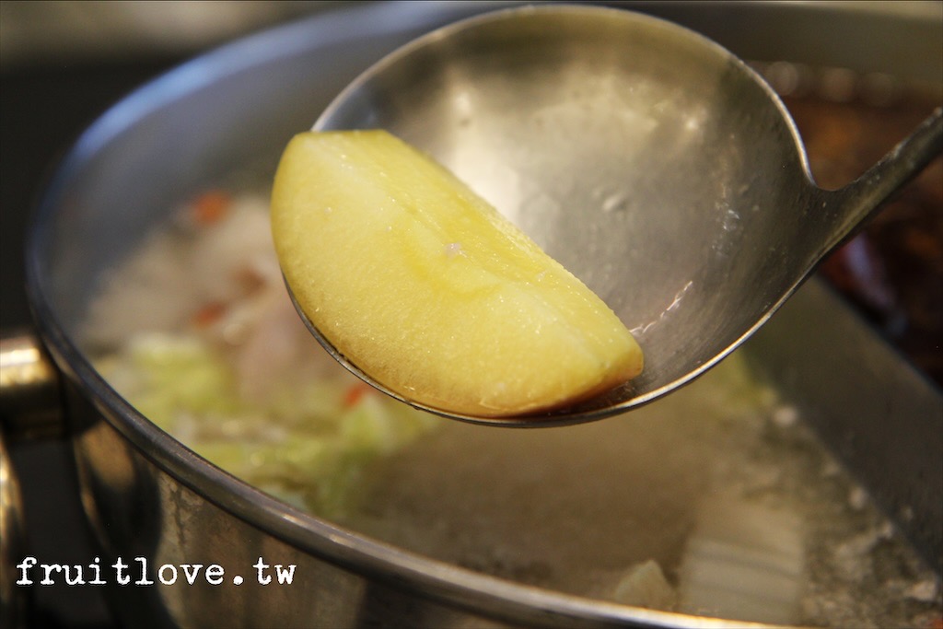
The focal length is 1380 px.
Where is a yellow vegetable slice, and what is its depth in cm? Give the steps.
Position in the image: (436, 283)
Edge pixels: (277, 175), (602, 390)
Apparent size = √((602 − 277)² + (390 − 175)²) = 390 px
Actual size ≈ 6.2 cm
Distance = focal length × actual size ÷ apparent size = 1380 × 6.2 ÷ 390 = 21.9 cm
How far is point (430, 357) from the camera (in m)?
0.214
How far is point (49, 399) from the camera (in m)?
0.248
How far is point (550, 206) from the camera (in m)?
0.255
